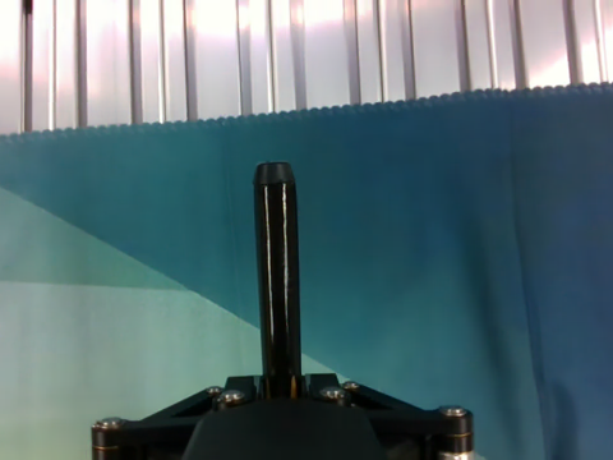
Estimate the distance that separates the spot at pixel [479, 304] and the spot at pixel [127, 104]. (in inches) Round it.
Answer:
11 in.
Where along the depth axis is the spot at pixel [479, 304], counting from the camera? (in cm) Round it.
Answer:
40 cm.
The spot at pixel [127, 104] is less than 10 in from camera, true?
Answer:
No.
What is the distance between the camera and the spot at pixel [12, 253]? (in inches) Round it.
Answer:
16 in.
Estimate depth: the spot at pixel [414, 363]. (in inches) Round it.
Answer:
16 in.
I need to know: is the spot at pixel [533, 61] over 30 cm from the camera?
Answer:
Yes.
